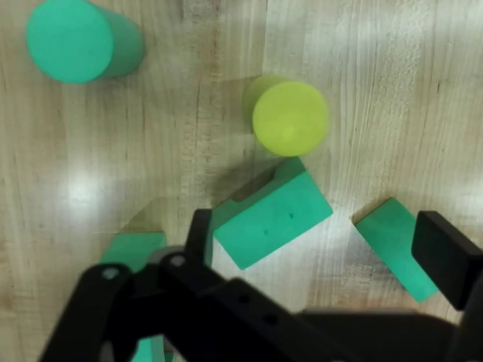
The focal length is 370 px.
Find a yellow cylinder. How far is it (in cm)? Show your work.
Position in the image: (291, 118)
Edge pixels: (275, 153), (294, 81)
Span in pixels = √((294 - 275)² + (153 - 81)²) = 74 px
True span ≈ 3.6 cm
Depth = focal length × true span / span in pixels = 370 × 3.6 / 74 = 18.0 cm
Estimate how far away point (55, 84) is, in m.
0.25
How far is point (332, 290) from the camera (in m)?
0.31
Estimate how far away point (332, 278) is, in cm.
30.3
